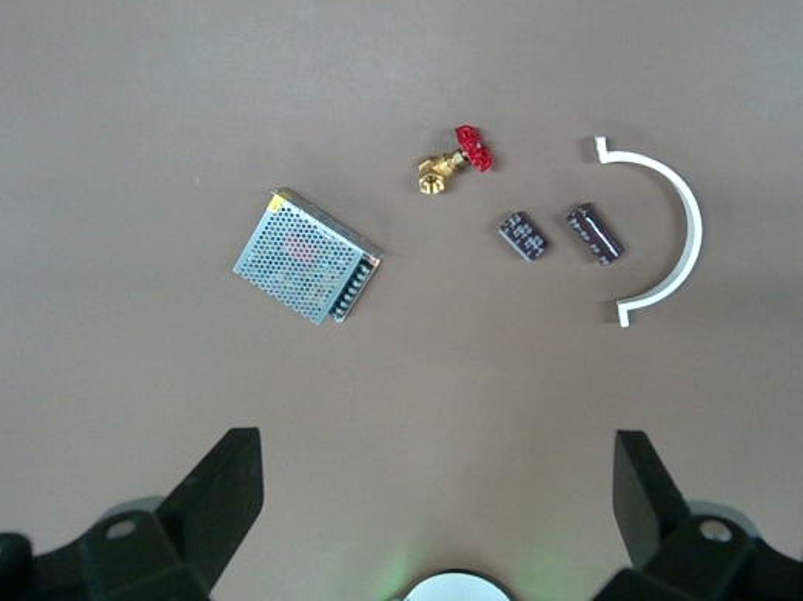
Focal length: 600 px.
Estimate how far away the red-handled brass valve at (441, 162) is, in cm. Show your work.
True size ≈ 7.3 cm
Opposite edges: (419, 173), (483, 143)
Apparent size = √((483 - 419)² + (173 - 143)²) = 71 px
Depth = focal length · true size / apparent size = 600 · 7.3 / 71 = 61.7 cm
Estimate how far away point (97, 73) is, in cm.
63.9
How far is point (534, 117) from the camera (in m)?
0.611
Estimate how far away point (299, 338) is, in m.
0.681
